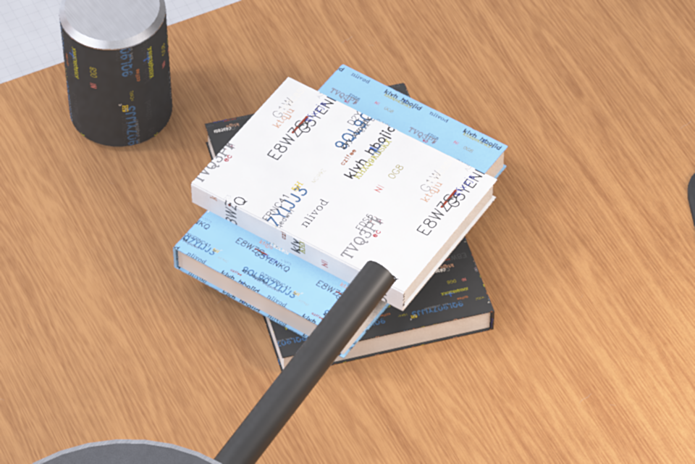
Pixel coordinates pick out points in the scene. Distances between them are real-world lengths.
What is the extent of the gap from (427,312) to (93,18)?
309mm

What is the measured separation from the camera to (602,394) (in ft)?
6.504

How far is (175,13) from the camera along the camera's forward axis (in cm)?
319.7

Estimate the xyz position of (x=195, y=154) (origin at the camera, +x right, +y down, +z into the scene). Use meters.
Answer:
(-0.108, -0.055, 2.118)

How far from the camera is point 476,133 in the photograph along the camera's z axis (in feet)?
6.803

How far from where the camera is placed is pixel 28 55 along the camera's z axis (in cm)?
315.8

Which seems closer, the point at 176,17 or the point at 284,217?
the point at 284,217

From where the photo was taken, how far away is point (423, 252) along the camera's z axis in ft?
6.496

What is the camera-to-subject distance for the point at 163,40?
2.067 metres

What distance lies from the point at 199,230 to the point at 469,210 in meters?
0.184

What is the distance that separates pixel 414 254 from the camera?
1.979m

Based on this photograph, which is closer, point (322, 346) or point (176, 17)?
point (322, 346)

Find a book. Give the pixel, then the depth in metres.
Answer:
(343,190), 2.015 metres

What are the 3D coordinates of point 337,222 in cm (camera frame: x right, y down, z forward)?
(-0.7, -0.7, 199.7)

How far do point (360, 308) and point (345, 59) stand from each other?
36.6cm

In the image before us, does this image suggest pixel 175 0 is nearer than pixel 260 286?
No

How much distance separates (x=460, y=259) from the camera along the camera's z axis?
2.029 m

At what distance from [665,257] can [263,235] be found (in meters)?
0.282
